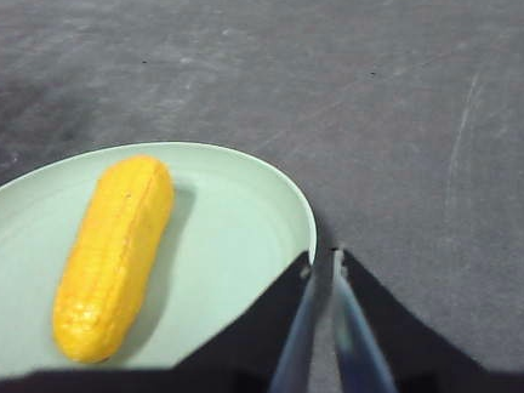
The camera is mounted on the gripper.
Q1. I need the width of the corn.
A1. around 0.038 metres

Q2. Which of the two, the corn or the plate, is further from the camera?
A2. the plate

